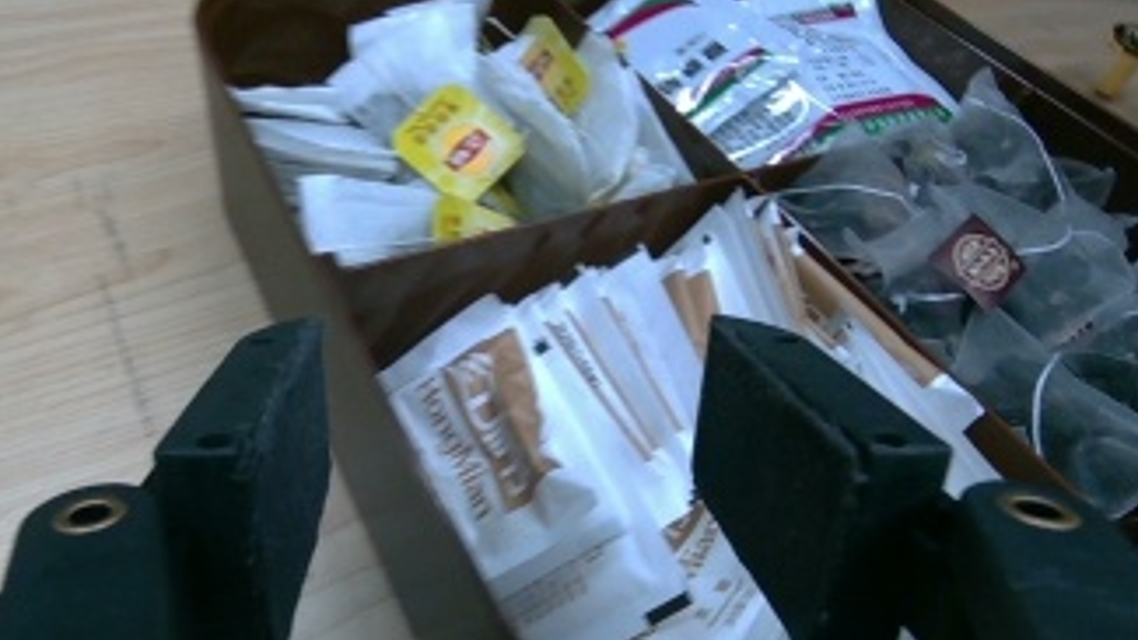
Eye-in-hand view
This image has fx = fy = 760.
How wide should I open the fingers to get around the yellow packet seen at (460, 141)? 3.2 cm or so.
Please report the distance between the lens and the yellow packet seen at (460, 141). Looks like 21.6 cm.
